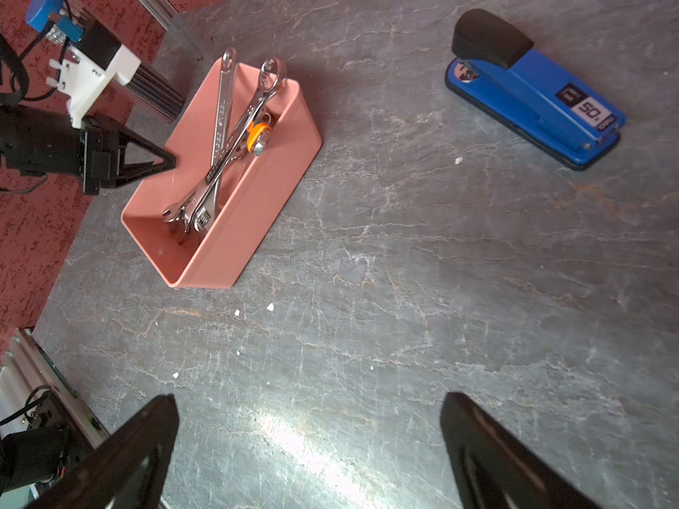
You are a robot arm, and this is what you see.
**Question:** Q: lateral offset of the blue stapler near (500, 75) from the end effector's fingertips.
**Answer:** Looks like 16.2 centimetres right.

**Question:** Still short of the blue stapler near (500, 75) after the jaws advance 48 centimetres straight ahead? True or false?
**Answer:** false

